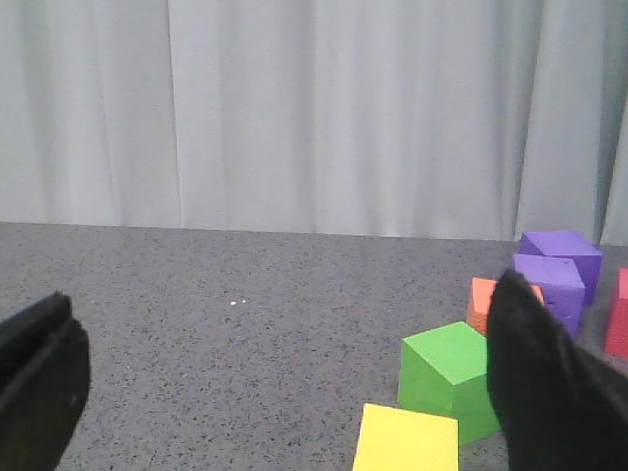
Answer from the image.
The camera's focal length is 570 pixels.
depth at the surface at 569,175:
71.2 centimeters
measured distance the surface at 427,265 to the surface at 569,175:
20.8 centimeters
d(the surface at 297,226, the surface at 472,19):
33.6 centimeters
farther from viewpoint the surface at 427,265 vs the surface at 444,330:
The surface at 427,265
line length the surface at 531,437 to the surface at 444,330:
38.6 centimeters
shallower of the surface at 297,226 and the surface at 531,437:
The surface at 531,437
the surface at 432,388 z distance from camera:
42.9 centimeters
